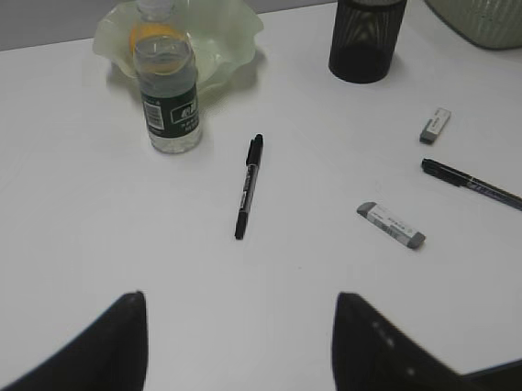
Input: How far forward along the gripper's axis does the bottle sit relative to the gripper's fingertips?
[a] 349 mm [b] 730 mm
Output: a
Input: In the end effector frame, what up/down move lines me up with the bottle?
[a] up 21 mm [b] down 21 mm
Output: a
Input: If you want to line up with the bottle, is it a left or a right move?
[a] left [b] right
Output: a
